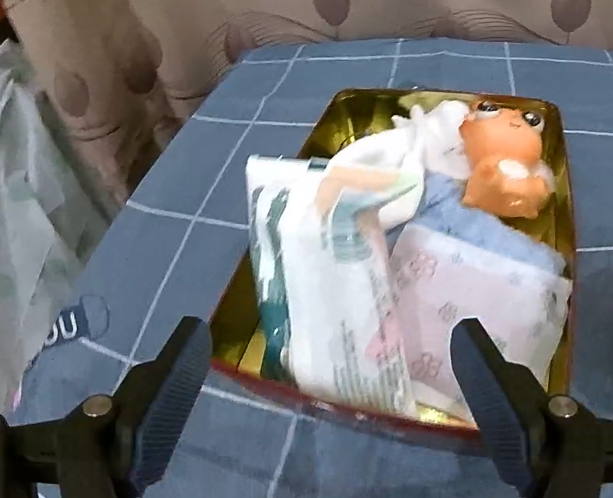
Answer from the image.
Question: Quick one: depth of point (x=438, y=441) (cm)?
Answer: 17.7 cm

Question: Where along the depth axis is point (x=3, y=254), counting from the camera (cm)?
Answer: 55.0 cm

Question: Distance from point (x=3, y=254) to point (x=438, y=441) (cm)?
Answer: 67.9 cm

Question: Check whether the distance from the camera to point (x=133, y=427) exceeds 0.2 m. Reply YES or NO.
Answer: NO

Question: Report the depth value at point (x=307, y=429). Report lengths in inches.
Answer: 8.3 in

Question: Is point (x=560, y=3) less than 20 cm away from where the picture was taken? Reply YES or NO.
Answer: NO

